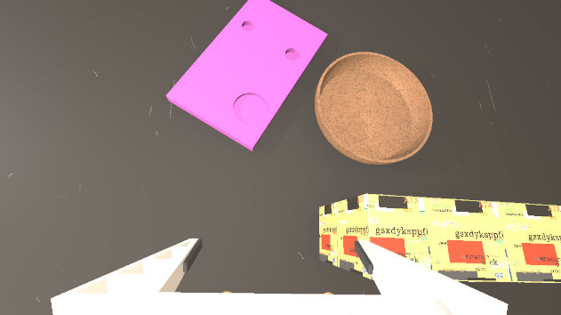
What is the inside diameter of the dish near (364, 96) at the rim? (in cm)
13.2

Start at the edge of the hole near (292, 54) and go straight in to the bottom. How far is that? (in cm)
0.8

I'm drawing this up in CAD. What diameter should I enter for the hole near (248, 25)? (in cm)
1.6

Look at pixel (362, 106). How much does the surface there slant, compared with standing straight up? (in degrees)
90

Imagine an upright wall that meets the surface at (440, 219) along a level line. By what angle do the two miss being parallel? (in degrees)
90

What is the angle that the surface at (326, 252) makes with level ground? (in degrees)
90

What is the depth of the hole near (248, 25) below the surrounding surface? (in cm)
0.7

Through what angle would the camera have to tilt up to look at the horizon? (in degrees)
72

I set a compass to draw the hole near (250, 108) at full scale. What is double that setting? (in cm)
3.9

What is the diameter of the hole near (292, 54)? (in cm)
1.8

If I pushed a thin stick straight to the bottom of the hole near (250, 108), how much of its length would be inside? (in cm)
0.4

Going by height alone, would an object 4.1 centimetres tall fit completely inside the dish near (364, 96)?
Nope

